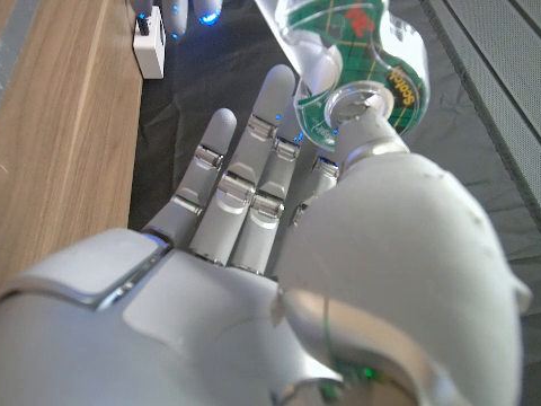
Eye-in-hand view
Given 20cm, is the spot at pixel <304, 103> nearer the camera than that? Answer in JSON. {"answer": true}
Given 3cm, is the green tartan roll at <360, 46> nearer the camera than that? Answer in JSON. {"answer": false}
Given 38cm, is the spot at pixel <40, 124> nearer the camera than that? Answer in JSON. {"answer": true}
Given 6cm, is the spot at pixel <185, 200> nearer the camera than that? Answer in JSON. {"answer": false}
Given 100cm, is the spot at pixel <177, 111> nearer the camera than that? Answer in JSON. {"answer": true}
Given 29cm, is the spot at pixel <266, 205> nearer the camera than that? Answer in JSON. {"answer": true}
